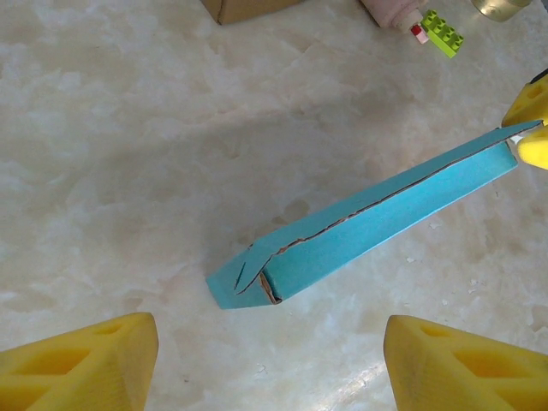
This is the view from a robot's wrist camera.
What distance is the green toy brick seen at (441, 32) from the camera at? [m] 0.432 meters
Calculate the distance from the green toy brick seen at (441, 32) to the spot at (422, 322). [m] 0.470 meters
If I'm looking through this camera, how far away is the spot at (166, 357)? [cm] 24.2 centimeters
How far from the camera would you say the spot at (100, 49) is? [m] 0.287 meters
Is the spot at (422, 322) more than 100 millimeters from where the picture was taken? no
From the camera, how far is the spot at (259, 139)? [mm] 314 millimeters
